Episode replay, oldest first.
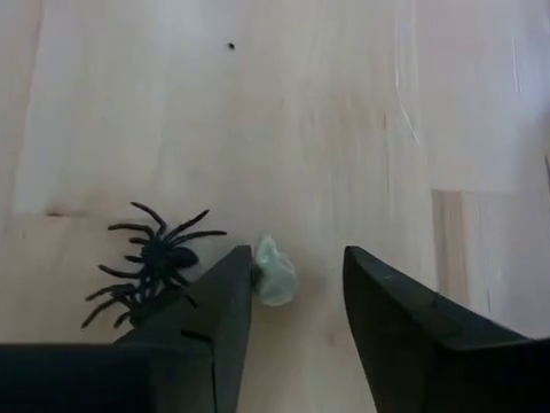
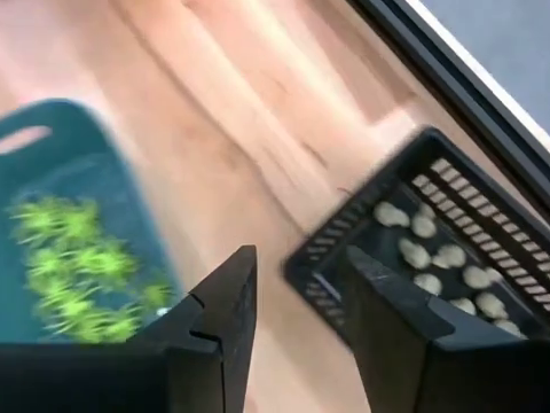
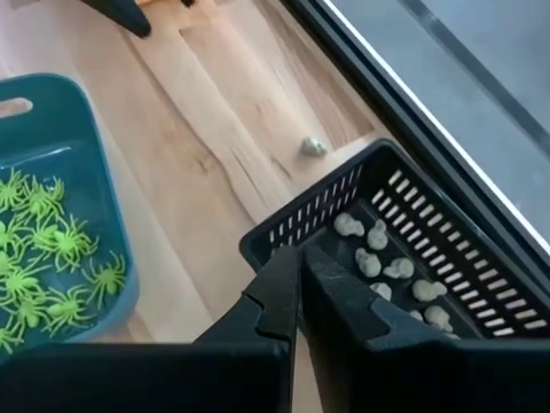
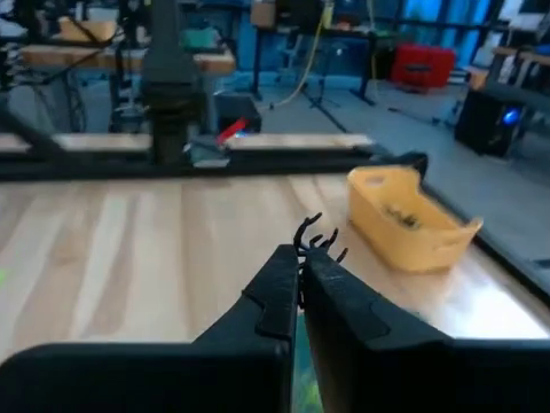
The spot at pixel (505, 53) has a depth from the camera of 125.8 inches.
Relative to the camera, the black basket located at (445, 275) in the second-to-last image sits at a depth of 9.3 inches.
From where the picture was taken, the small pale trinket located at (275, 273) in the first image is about 4.2 inches away.
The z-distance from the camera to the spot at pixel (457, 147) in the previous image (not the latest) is 10.8 inches.
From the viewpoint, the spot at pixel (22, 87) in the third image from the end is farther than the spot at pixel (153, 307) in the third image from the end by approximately 1.5 inches.
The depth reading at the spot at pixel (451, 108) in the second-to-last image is 52.2 inches.
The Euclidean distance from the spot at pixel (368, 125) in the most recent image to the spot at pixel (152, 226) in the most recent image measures 141.5 inches.
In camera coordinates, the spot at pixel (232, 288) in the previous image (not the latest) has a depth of 9.3 inches.
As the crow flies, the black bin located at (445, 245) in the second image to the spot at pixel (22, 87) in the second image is 12.3 inches.
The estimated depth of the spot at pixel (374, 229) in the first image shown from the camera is 4.7 inches.
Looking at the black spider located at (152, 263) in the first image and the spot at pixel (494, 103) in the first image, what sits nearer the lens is the black spider located at (152, 263) in the first image.
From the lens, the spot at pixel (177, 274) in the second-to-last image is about 9.3 inches away.
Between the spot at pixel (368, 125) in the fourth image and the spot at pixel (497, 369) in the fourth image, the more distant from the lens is the spot at pixel (368, 125) in the fourth image.
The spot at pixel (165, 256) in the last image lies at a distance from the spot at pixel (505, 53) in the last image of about 148.2 inches.
